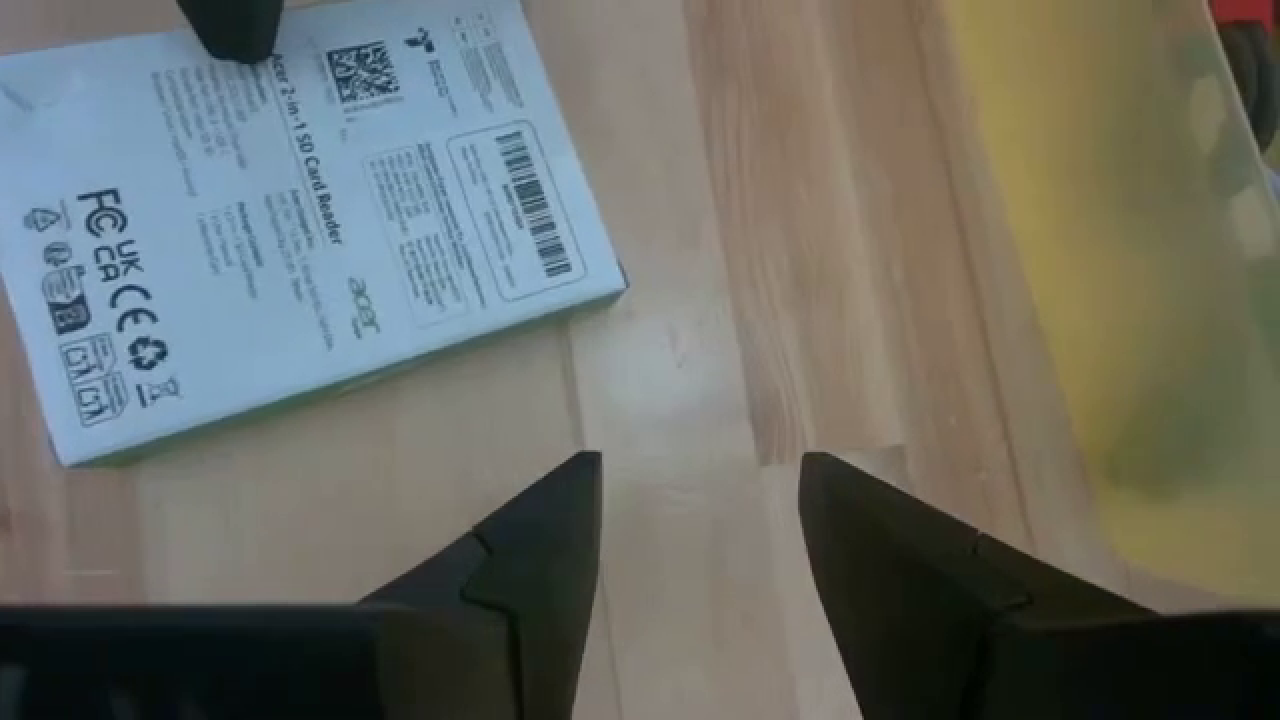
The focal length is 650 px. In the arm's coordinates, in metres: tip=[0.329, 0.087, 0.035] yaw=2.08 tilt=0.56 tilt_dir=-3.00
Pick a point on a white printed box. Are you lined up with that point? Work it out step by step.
White printed box: pixel (287, 221)
Going straight down, the gripper lands at: (637, 473)
Gap right in the image: about -0.080 m
Gap up in the image: about 0.053 m
Image right, in the arm's axes = (cos(yaw), sin(yaw)) = (cos(2.08), sin(2.08)) = (-0.487, 0.873)
Image up, in the arm's axes = (-sin(yaw), cos(yaw)) = (-0.873, -0.487)
Move = gap right * image right + gap up * image up = -0.080 * (-0.487, 0.873) + 0.053 * (-0.873, -0.487) = (-0.007, -0.096) m
Goal = tip + move = (0.329, 0.087) + (-0.007, -0.096) = (0.322, -0.009) m
Distance to move = sqrt((-0.007)^2 + (-0.096)^2) = 0.096 m
Lined up (within 0.02 m)? 0.096 >= 0.02, so no
